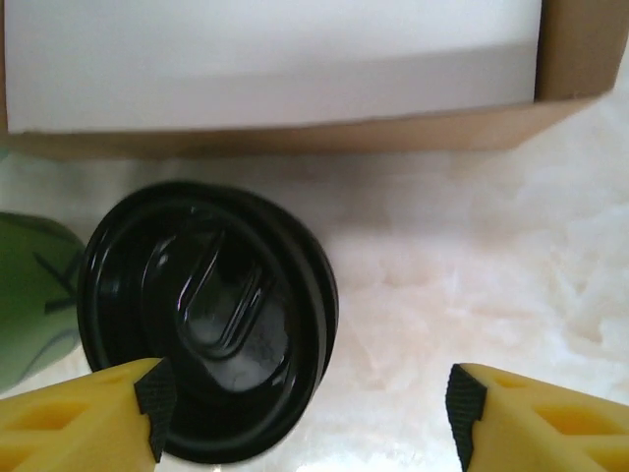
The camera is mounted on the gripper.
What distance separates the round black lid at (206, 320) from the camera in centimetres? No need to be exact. 15
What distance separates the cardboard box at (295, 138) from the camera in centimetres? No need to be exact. 12
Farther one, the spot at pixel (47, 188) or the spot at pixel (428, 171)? spot at pixel (47, 188)
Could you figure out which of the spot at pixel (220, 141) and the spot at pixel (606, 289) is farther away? spot at pixel (606, 289)
